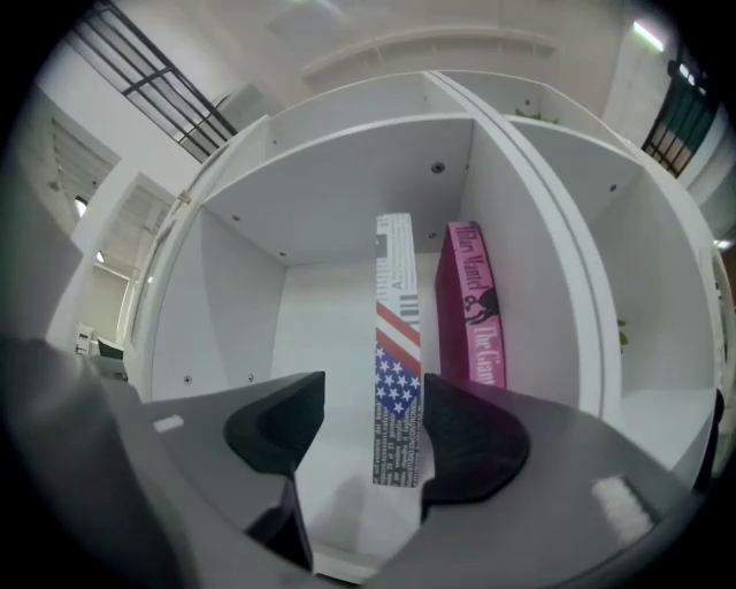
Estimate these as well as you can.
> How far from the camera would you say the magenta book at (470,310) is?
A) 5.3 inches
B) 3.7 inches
A
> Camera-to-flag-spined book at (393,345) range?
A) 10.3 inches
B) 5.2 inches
B
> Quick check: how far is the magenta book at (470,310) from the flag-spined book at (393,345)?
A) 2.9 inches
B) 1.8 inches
A
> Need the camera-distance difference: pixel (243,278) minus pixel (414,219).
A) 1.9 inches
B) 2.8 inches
A
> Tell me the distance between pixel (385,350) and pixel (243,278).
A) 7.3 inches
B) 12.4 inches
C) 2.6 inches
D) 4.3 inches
B
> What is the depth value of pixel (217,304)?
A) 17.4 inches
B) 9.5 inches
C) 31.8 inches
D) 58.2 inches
B
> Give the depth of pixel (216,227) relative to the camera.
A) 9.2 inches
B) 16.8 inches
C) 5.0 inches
A
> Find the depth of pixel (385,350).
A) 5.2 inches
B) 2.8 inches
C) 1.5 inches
A
